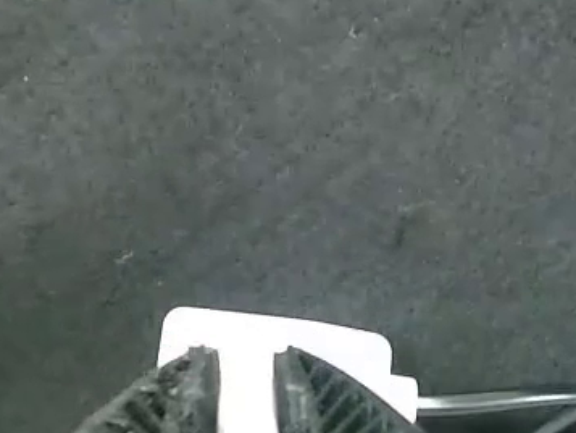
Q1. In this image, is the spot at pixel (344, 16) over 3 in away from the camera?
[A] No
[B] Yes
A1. [B]

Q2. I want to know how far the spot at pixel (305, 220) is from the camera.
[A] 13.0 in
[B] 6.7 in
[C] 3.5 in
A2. [B]

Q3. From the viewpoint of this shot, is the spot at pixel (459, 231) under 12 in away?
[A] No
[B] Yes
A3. [B]

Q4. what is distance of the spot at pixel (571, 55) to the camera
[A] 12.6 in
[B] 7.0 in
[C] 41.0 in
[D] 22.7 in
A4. [B]

